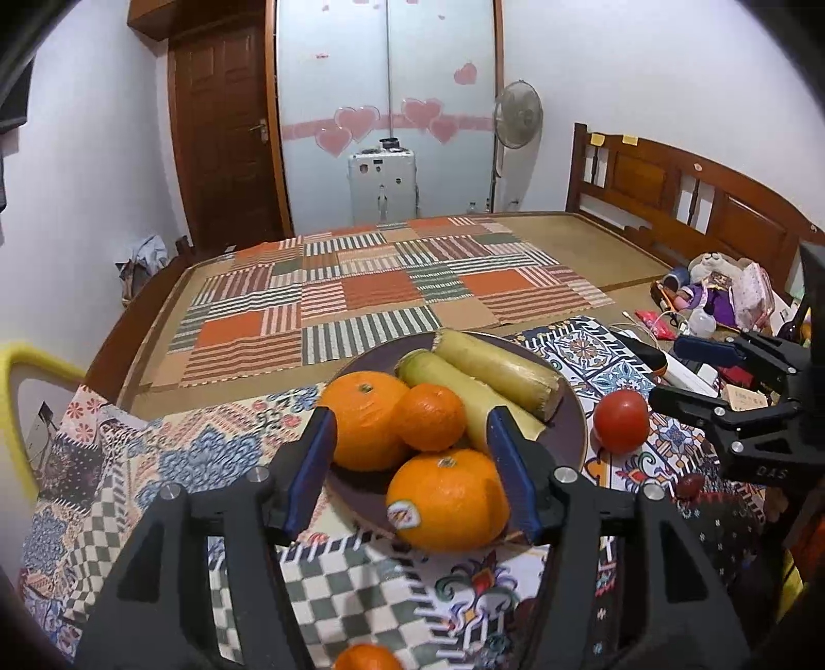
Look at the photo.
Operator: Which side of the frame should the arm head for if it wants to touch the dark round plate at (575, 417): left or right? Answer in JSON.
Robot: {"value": "right"}
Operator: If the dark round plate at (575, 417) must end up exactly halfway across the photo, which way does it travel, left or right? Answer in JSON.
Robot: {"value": "left"}
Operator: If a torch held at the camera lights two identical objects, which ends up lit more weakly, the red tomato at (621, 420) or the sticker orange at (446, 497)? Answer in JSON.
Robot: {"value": "the red tomato"}
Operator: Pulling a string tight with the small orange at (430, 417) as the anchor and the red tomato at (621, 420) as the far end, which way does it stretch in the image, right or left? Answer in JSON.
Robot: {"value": "right"}
